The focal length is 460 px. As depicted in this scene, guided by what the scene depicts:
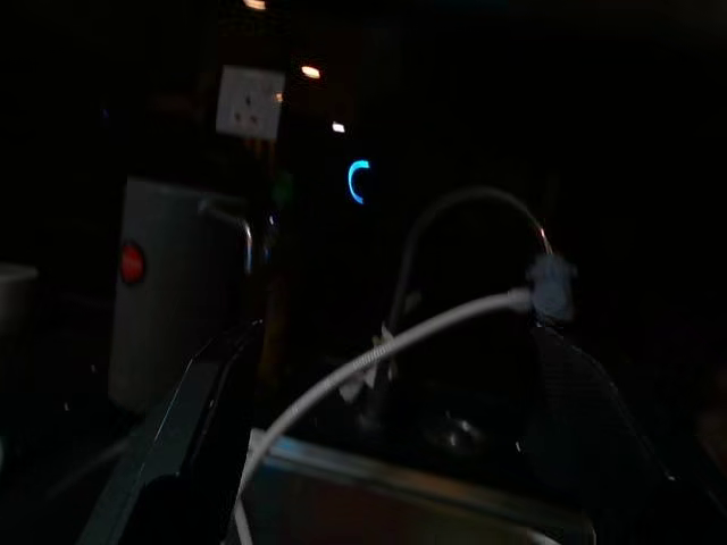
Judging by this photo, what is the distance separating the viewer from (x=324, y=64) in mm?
550

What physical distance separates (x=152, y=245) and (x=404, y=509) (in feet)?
1.208

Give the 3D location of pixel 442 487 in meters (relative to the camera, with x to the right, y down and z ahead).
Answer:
(0.083, 0.239, 0.485)

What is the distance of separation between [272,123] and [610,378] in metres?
0.548

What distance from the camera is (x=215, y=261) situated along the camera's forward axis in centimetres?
46.7

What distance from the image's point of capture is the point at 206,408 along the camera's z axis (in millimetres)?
72

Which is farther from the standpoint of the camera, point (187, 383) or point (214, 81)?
point (214, 81)

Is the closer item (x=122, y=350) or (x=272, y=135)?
(x=122, y=350)

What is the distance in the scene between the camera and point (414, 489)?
18.88 inches

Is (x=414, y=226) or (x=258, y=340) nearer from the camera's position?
(x=258, y=340)

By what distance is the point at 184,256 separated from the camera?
0.449 m

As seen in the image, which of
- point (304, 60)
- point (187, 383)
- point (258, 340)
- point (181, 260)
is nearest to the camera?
point (187, 383)

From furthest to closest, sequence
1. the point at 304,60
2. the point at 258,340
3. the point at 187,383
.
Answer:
the point at 304,60 → the point at 258,340 → the point at 187,383

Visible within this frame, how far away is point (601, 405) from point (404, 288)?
0.435 metres

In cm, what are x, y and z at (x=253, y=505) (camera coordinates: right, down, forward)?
(-11.5, 25.5, 47.9)

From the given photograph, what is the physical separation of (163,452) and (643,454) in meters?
0.070

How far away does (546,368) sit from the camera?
0.317 ft

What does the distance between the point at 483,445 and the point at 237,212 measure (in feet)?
1.252

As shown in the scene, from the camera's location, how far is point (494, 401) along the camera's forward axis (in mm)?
569

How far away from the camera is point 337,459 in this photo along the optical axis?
1.627ft

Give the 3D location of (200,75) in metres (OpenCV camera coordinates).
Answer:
(-0.204, -0.235, 0.574)

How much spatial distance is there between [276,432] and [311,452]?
129mm

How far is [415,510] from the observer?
47.0 centimetres
